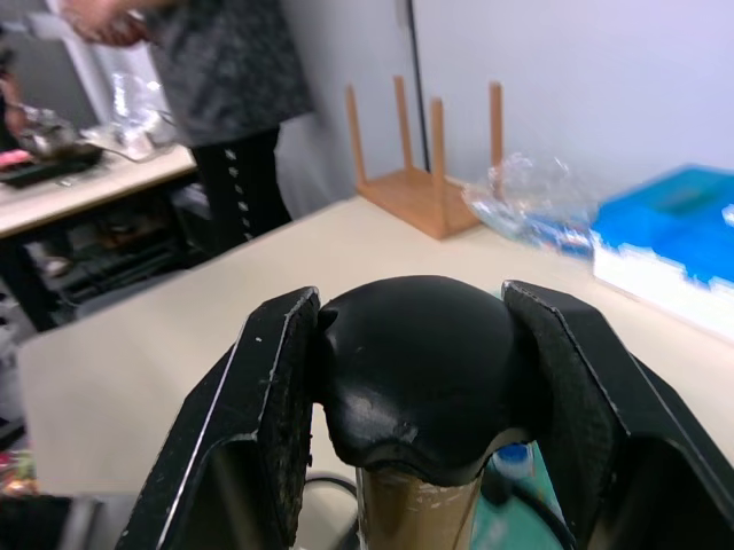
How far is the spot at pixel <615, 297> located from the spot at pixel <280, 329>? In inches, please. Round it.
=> Approx. 22 in
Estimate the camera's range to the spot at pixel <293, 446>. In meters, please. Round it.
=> Approx. 0.07 m
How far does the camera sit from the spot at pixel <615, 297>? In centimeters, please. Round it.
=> Approx. 54 cm
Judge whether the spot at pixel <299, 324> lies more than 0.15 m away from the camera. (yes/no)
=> No
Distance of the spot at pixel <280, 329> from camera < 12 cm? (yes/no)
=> Yes
